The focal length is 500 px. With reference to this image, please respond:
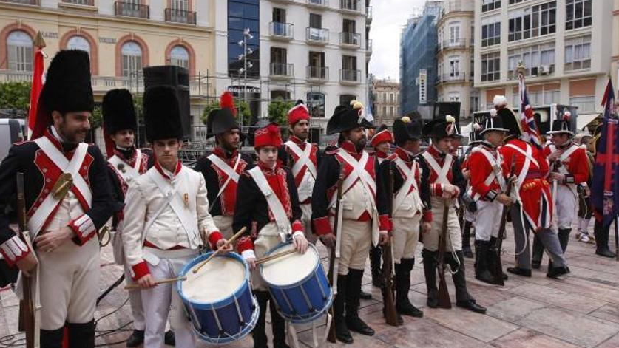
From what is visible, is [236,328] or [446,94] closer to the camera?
[236,328]

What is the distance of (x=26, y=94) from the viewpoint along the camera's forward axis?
22.1m

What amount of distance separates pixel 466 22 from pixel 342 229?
45788mm

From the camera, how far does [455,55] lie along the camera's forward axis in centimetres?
4631

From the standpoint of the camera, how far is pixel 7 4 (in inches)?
1015

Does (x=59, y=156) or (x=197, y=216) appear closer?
(x=59, y=156)

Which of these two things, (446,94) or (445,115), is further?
(446,94)

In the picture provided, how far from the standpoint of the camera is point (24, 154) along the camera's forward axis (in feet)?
10.1

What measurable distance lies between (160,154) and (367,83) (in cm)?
3692

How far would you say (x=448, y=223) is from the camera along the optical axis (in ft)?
18.1

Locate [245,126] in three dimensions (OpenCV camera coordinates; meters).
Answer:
(-2.51, -1.87, 19.76)

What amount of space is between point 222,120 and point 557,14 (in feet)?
127

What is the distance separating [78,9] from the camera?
1082 inches

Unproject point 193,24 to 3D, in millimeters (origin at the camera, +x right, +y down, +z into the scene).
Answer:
(-7123, -9208, 30649)

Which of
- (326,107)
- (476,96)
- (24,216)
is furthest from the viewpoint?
(476,96)

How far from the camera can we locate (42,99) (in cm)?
327

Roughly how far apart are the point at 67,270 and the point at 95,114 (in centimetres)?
2042

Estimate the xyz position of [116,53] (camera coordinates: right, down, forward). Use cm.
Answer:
(-1101, -688, 2848)

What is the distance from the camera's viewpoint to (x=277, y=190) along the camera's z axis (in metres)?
4.16

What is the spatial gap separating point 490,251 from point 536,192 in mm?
970

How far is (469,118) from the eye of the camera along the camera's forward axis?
4430cm

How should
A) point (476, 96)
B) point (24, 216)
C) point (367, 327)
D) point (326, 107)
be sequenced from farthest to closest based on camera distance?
point (476, 96) > point (326, 107) > point (367, 327) > point (24, 216)

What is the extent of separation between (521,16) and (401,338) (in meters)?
40.5
